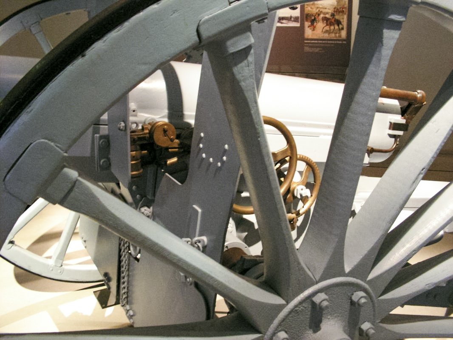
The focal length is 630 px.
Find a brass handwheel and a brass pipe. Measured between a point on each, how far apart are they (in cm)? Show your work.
Brass handwheel: at (278, 158), depth ≈ 167.2 cm
Brass pipe: at (404, 95), depth ≈ 196.4 cm
Gap in the image plane ≈ 46.0 cm
Depth gap = 196.4 - 167.2 = 29.2 cm
Distance = √(gap in the image plane² + depth gap²) = √(46.0² + 29.2²) = 54.5 cm
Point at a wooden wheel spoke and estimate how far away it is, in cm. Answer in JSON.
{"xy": [259, 167], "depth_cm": 123.2}
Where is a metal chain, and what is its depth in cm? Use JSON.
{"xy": [124, 270], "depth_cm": 198.3}
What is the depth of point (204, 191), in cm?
153.9
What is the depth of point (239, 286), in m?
1.304
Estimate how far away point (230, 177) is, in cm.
146.5
